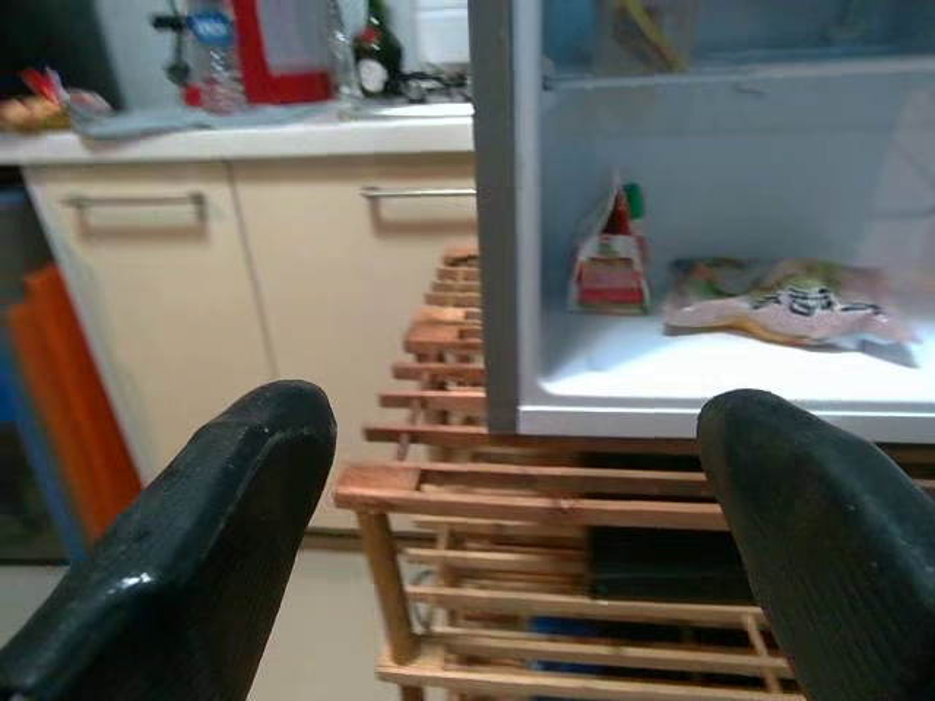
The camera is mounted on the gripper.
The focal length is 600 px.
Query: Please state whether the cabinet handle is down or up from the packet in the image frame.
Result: up
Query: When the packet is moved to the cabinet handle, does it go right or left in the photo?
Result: left
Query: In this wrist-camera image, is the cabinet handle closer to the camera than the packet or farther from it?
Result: farther
